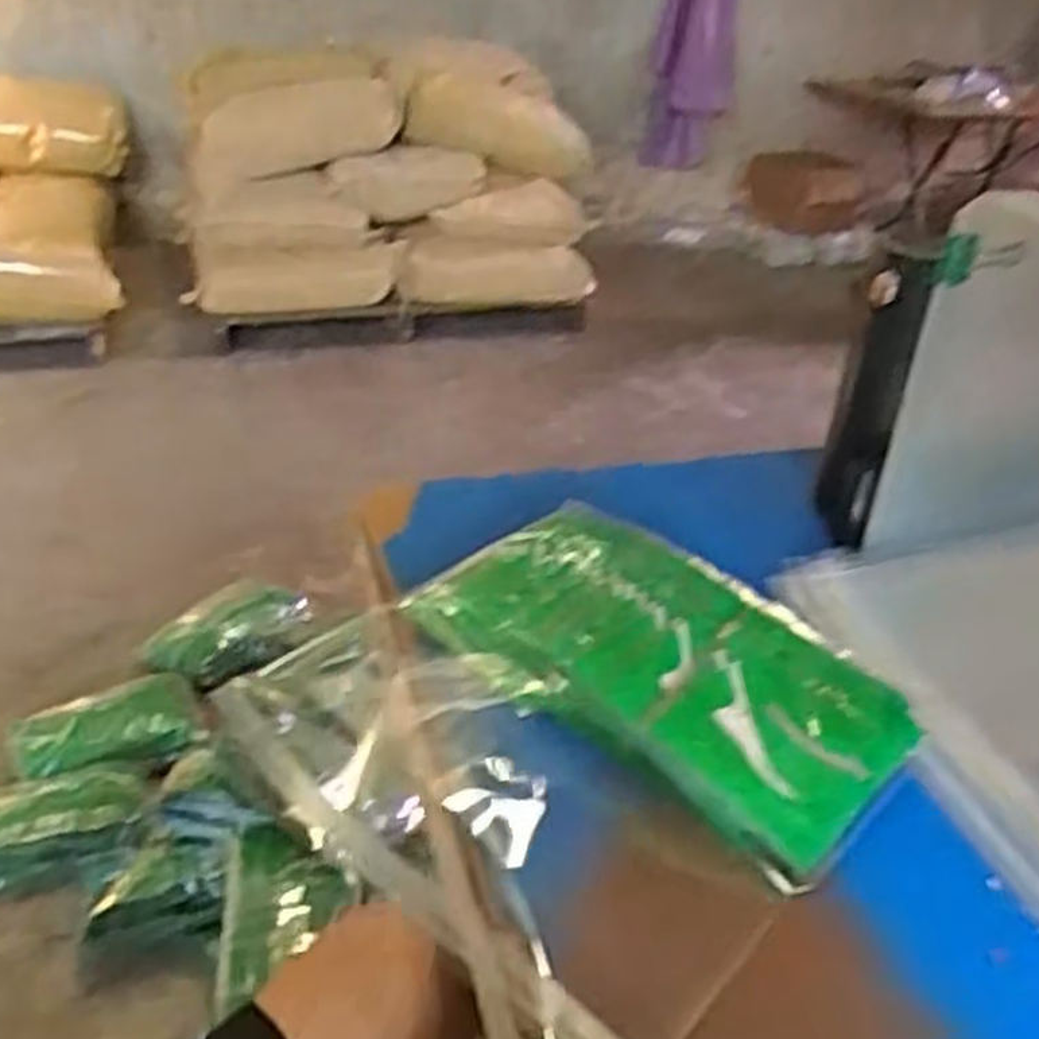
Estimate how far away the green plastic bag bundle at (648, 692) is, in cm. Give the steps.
Edge pixels: (487, 545), (868, 810)
True size: about 28.1 cm
Size in pixels = sqrt((868 - 487)^2 + (810 - 545)^2) = 464 px
Focal length: about 1070 px
Depth = focal length * true size / size in pixels = 1070 * 28.1 / 464 = 64.8 cm
